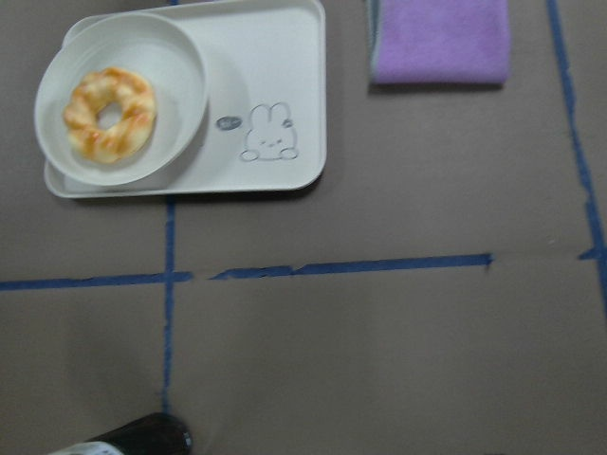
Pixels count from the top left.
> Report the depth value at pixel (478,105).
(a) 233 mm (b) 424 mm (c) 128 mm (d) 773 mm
b
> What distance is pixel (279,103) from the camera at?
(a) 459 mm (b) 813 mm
a
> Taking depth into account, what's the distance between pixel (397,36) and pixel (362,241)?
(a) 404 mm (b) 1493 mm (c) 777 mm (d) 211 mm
d
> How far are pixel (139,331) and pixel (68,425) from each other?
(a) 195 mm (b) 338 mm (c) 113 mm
c
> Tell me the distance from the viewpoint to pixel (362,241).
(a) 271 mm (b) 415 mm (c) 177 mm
b
